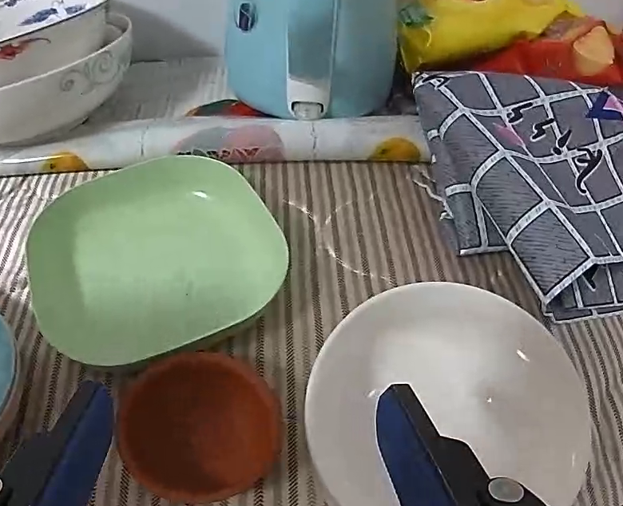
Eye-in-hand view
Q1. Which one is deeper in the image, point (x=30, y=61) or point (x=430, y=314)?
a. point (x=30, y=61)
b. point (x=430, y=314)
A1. a

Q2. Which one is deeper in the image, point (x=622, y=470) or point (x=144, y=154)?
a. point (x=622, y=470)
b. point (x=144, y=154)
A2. b

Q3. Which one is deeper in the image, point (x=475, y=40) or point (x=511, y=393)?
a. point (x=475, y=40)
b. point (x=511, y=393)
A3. a

